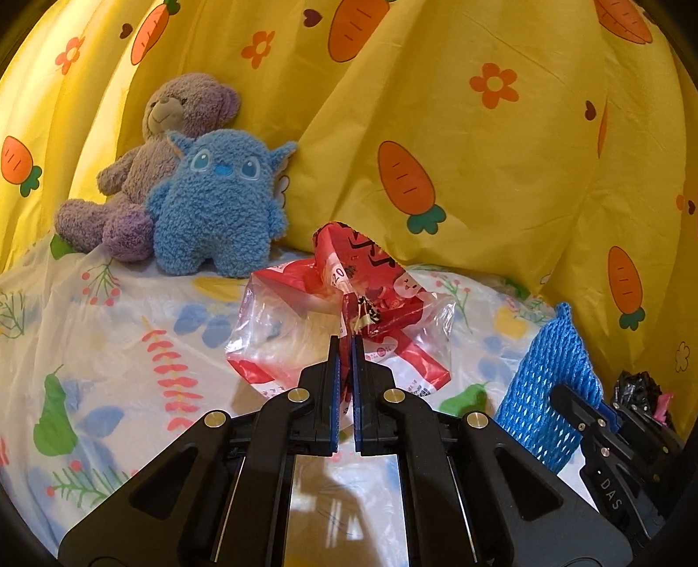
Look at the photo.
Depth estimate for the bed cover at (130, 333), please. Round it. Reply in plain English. Roughly 20 cm from the viewpoint.
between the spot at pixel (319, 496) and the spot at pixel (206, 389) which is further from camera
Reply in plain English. My answer is the spot at pixel (206, 389).
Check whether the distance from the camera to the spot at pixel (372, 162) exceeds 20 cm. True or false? true
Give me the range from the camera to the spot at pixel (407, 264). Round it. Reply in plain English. Estimated at 47 cm.
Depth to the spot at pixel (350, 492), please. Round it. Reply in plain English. Depth: 15 cm.
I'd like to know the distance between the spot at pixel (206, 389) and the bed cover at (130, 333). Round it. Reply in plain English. roughly 11 cm
